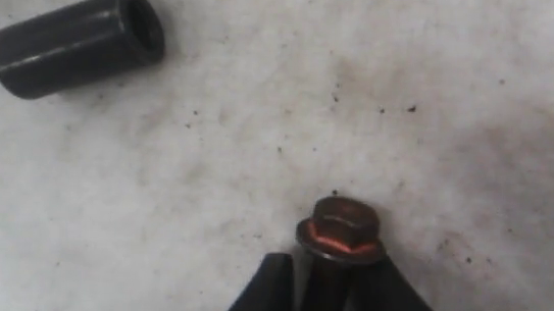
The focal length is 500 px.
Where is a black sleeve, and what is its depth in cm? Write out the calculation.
Location: (83, 42)
Edge pixels: (67, 6), (89, 82)
Size in pixels = sqrt((89 - 67)^2 + (82 - 6)^2) = 79 px
Physical size ≈ 1.7 cm
Depth = focal length * physical size / size in pixels = 500 * 1.7 / 79 = 10.8 cm
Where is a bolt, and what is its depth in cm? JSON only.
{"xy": [339, 227], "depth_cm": 10.7}
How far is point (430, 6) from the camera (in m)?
0.11
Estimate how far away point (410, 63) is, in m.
0.11
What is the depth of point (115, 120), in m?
0.13
